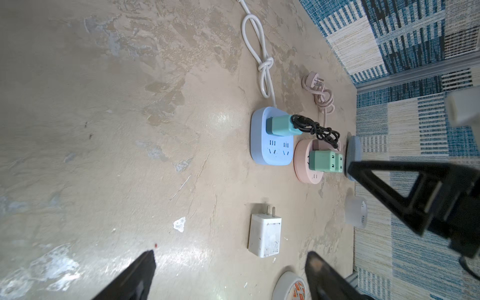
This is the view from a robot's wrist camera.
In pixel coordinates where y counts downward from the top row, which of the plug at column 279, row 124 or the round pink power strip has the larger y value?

The round pink power strip

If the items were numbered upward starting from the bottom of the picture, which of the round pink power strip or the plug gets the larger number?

The plug

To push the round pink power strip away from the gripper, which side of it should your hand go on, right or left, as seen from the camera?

Left

